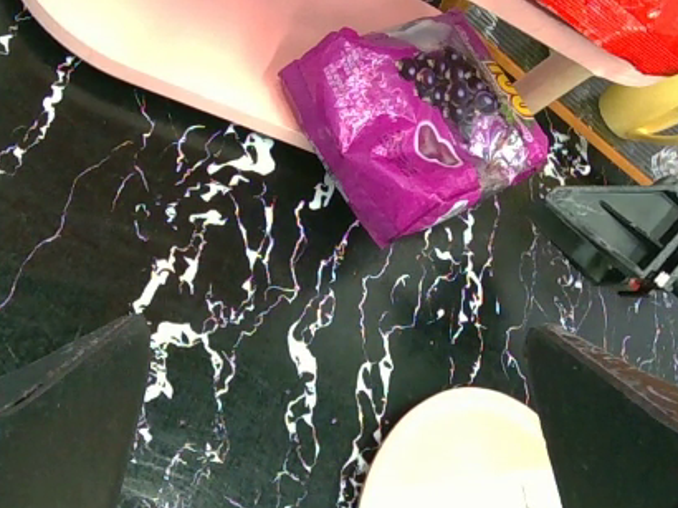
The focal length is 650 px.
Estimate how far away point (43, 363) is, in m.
0.109
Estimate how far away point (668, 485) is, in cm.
8.9
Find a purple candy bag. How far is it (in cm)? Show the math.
Position in the image: (409, 113)
Edge pixels: (364, 36), (470, 206)
Apparent size = sqrt((470 - 364)**2 + (206 - 36)**2) = 200 px
Actual size ~ 12.1 cm
Depth = focal length * actual size / apparent size = 650 * 12.1 / 200 = 39.3 cm
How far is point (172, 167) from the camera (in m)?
0.398
